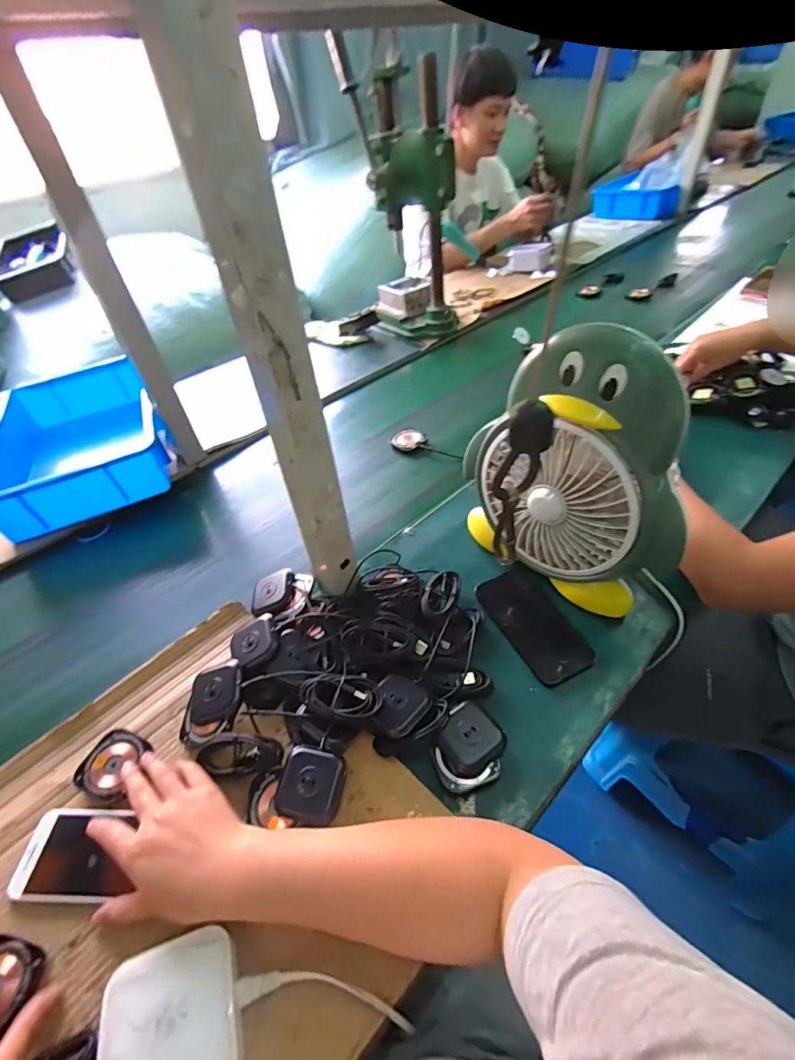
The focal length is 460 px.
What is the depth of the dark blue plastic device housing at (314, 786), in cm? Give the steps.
Edge pixels: (319, 750), (298, 826)
True span: about 7.3 cm
Span in pixels = sqrt((319 - 298)^2 + (826 - 750)^2) = 79 px
Distance = focal length * true span / span in pixels = 460 * 7.3 / 79 = 42.5 cm
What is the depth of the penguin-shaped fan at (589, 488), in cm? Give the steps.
Edge pixels: (597, 322), (597, 615)
True span: about 32.5 cm
Span in pixels = 615 - 322 = 293 px
Distance = focal length * true span / span in pixels = 460 * 32.5 / 293 = 51.0 cm
